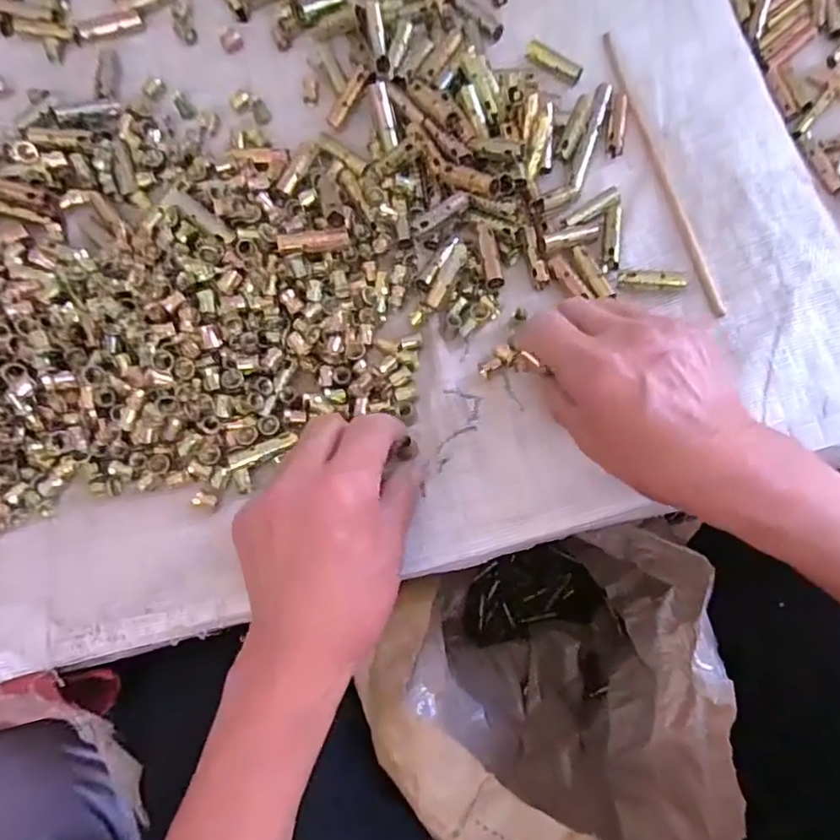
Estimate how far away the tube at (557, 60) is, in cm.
39.3
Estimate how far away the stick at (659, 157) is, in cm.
36.6
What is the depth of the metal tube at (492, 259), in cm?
34.7
